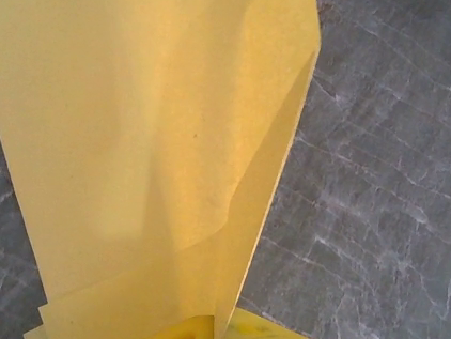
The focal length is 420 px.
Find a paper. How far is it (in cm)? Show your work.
Location: (148, 54)
Edge pixels: (7, 161), (299, 108)
Apparent size = sqrt((299 - 7)^2 + (161 - 108)^2) = 297 px
Physical size ≈ 8.6 cm
Depth = focal length * physical size / apparent size = 420 * 8.6 / 297 = 12.2 cm
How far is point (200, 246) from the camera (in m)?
0.112
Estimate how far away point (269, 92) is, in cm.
13.2
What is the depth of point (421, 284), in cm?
12.4
